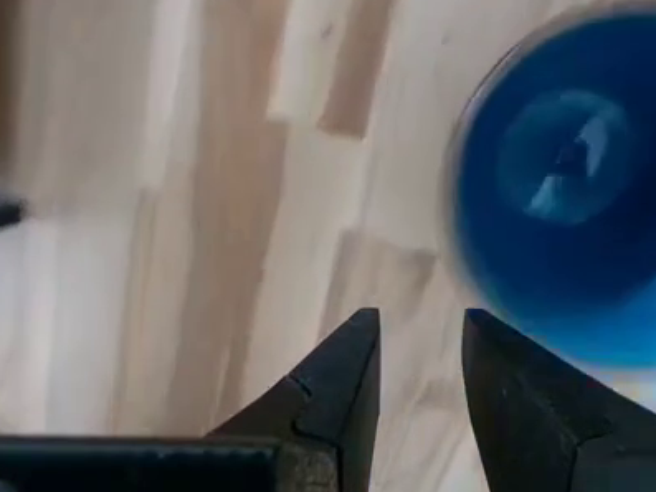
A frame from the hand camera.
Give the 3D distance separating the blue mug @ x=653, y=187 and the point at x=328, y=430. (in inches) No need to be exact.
7 inches
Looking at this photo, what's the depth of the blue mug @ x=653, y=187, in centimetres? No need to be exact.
19 centimetres
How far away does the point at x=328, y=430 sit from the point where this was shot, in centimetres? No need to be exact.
6 centimetres
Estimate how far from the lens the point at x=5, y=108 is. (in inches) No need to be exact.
11 inches
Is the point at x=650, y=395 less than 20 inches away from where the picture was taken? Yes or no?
yes
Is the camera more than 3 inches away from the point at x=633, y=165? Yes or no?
yes
